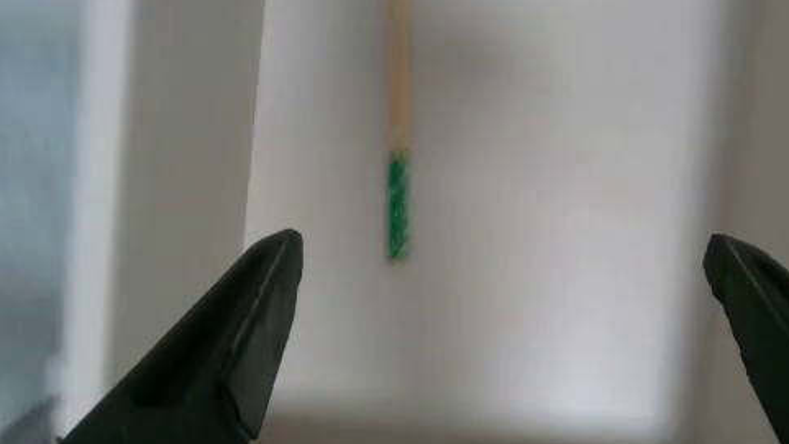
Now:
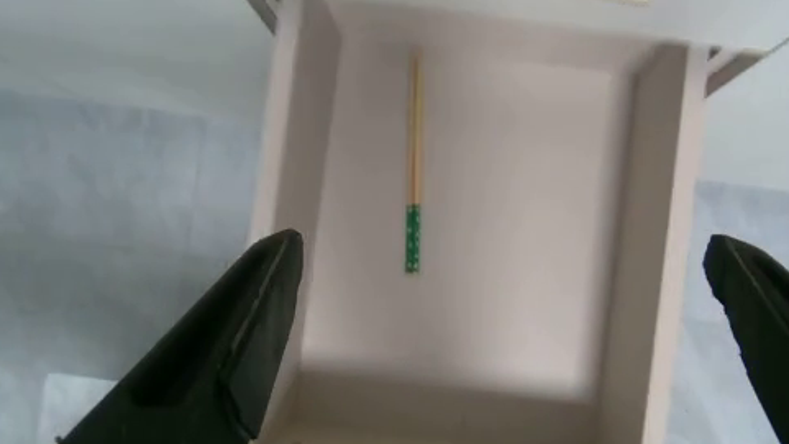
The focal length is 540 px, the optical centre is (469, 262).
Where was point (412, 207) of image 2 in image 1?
[397, 154]
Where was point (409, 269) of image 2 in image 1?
[392, 255]
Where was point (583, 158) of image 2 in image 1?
[657, 78]
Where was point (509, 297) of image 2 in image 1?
[548, 296]
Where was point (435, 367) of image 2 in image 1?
[438, 405]
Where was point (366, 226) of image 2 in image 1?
[327, 194]
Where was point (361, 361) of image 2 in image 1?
[326, 398]
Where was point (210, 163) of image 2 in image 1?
hidden
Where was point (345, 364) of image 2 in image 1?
[302, 403]
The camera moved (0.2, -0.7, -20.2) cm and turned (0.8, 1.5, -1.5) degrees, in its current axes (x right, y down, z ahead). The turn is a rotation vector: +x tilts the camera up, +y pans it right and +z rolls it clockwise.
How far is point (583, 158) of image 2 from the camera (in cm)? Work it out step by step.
Match in image 1: (657, 78)
Lens distortion: small
Corrected for the turn = (657, 78) rotated by (-0.8, -1.5, 1.5) degrees = (645, 93)
Shift in y = 93 - 158 = -65 px
Pixels from centre = 93 - 262 = -169 px
Depth = (focal length × move down - pixels from centre × move ahead) / shift = (540 × (-0.7) - (-169) × (-20.2)) / (-65) = (-378 - 3413.8) / (-65) = -3791.8 / (-65) = 58.3 cm
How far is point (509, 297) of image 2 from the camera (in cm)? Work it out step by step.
Match in image 1: (548, 296)
Lens distortion: small
Corrected for the turn = (548, 296) rotated by (-0.8, -1.5, 1.5) degrees = (533, 305)
Shift in x = 533 - 509 = 24 px
Pixels from centre = 533 - 469 = 64 px
Depth = (focal length × move right - pixels from centre × move ahead) / shift = (540 × 0.2 - 64 × (-20.2)) / 24 = (108 - (-1292.8)) / 24 = 1400.8 / 24 = 58.4 cm
